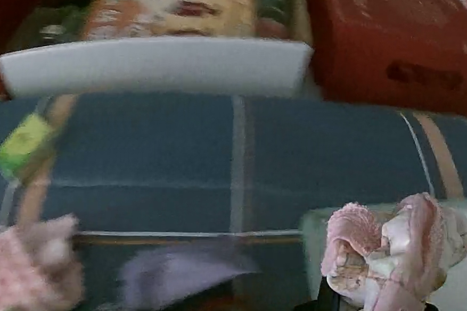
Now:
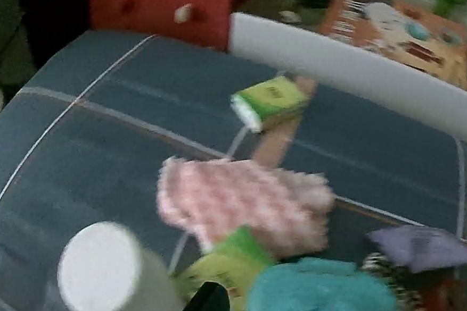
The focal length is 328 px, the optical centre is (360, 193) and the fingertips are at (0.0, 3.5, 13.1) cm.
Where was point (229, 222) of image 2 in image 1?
out of view
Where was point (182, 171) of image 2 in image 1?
out of view
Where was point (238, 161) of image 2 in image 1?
[3, 232]
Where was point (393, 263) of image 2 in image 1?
out of view
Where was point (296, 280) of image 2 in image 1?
out of view
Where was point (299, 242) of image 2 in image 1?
[51, 308]
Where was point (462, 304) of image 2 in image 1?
out of view
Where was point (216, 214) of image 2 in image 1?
out of view
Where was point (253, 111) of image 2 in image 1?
[7, 168]
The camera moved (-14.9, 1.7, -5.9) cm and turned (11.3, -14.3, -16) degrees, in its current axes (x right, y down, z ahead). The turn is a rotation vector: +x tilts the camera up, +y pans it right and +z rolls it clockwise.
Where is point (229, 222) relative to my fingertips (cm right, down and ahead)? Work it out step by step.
Same point in image 1: out of view, so can't triangulate
Depth ≈ 21.8 cm
Right of the camera ≈ -9.2 cm
Down from the camera ≈ 2.1 cm
From the fingertips = (right, down, depth) − fingertips = (-9.2, 2.1, 21.8) − (0.0, 3.5, 13.1) = (-9.2, -1.4, 8.7) cm
Between the fingers? no
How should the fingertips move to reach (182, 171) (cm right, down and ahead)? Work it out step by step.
Same point in image 1: out of view, so can't triangulate
Depth ≈ 22.4 cm
Right of the camera ≈ -13.6 cm
Down from the camera ≈ -1.6 cm
From the fingertips = (right, down, depth) − fingertips = (-13.6, -1.6, 22.4) − (0.0, 3.5, 13.1) = (-13.6, -5.1, 9.3) cm
Between the fingers? no
